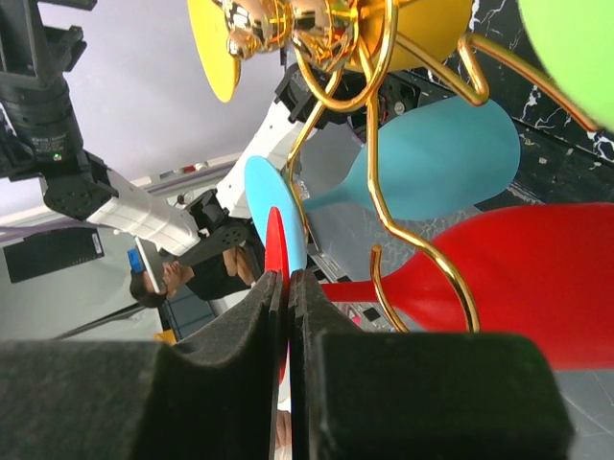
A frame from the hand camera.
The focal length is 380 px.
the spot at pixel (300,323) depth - 9.3 centimeters
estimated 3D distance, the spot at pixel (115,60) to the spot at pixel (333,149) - 42.5 centimeters
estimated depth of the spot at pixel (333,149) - 75.5 centimeters
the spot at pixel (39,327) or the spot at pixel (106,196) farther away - the spot at pixel (39,327)
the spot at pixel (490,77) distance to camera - 40.2 centimeters
